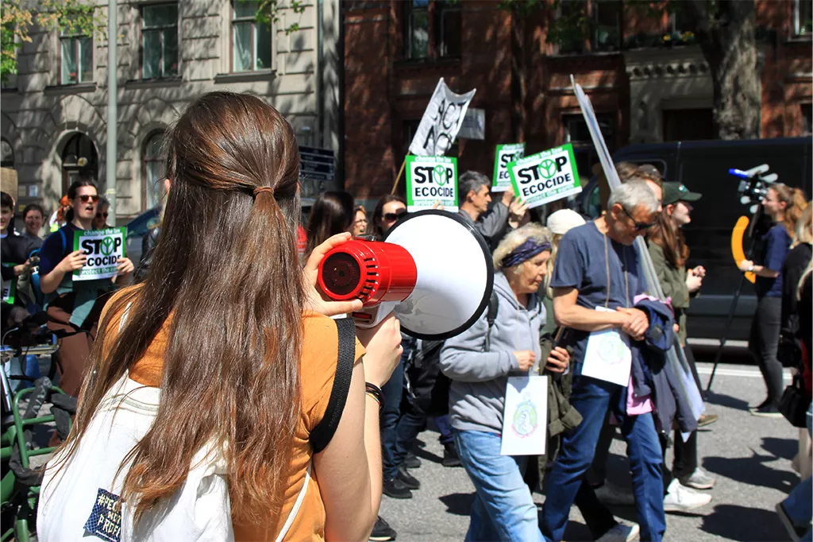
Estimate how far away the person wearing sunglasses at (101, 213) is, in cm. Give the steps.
Edge pixels: (101, 196), (100, 229)
True size ~ 23.0 cm
Apparent size = sqrt((101 - 100)**2 + (229 - 196)**2) = 33 px
Focal length ~ 840 px
Distance from the camera = focal length * true size / apparent size = 840 * 23.0 / 33 = 585.5 cm
